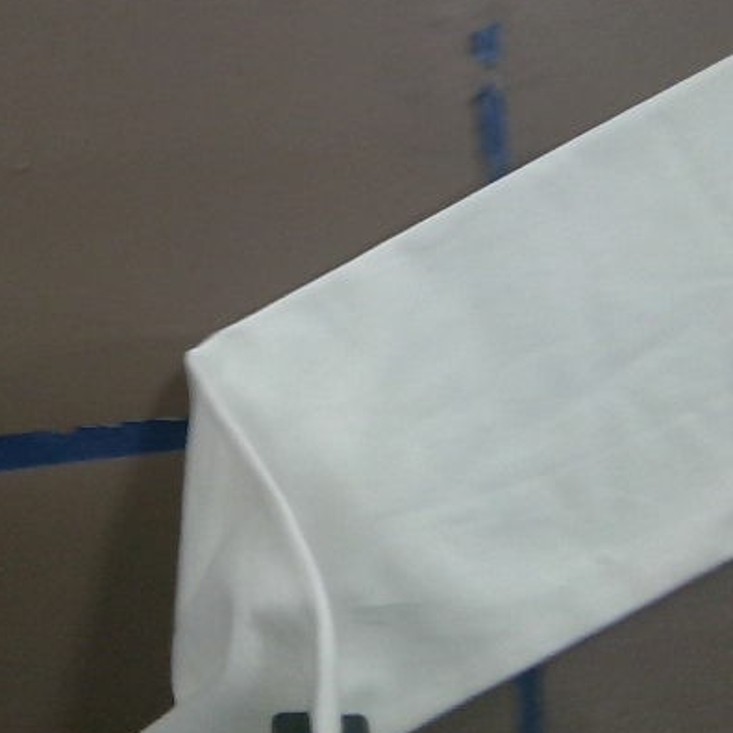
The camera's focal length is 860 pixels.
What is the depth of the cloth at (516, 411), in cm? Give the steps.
Physical size ≈ 14.0 cm
Edges: (418, 226), (624, 615)
Size in pixels = √((624 − 418)² + (615 − 226)²) = 440 px
Distance from the camera = focal length × physical size ÷ size in pixels = 860 × 14.0 ÷ 440 = 27.4 cm
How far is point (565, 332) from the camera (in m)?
0.28
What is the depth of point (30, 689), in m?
0.24
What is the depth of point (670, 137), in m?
0.30
